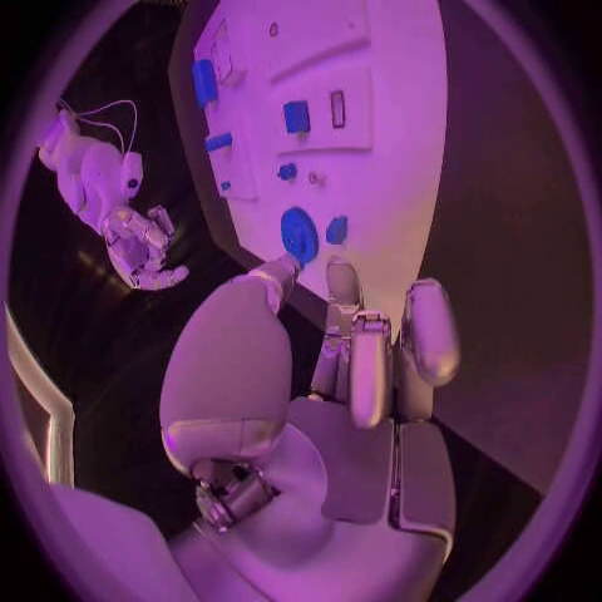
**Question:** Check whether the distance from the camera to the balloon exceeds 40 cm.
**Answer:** not in this picture

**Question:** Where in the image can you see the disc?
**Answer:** <299, 233>

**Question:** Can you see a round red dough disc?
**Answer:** nope

